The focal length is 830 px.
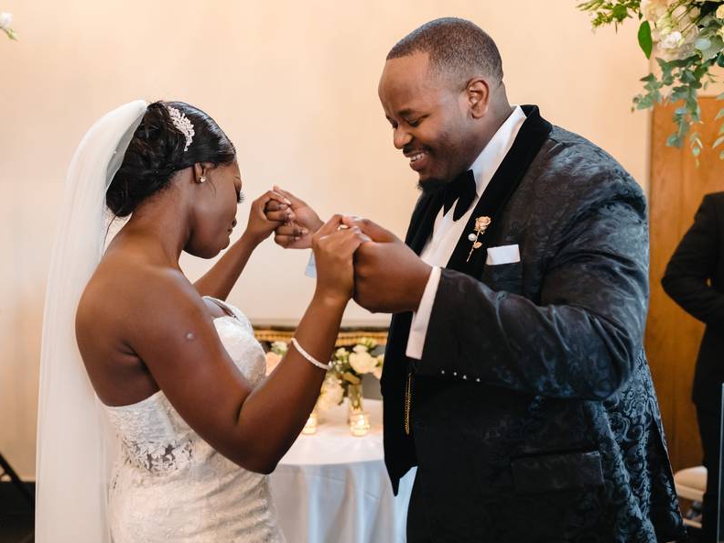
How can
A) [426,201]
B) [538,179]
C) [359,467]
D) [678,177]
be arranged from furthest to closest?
[678,177] > [359,467] > [426,201] > [538,179]

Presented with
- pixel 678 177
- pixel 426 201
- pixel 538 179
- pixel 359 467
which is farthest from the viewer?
pixel 678 177

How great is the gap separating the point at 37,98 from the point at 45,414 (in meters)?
3.75

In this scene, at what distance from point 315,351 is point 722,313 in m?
2.61

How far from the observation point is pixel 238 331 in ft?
6.82

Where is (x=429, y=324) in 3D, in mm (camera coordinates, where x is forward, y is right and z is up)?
(1483, 120, -94)

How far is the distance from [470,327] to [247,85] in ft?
13.5

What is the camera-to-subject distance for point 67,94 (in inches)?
208

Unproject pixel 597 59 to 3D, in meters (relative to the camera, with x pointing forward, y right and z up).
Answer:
(5.13, 1.43, 1.28)

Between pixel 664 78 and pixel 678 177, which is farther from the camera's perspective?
pixel 678 177

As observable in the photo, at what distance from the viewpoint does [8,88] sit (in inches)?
209

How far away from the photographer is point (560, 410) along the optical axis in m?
1.61

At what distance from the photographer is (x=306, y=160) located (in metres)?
5.27

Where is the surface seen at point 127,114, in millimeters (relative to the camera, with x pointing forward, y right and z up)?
(1960, -554, 370)

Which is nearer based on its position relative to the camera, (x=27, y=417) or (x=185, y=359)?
(x=185, y=359)

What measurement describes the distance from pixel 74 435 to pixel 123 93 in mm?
3643

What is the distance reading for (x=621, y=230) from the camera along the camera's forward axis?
1565 mm

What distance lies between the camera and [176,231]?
1933 mm

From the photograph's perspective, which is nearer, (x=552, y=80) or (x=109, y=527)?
(x=109, y=527)

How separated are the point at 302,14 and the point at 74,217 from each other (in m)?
3.54

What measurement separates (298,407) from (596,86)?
4012mm

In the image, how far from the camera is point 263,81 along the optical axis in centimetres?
526

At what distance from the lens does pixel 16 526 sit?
5.10 meters
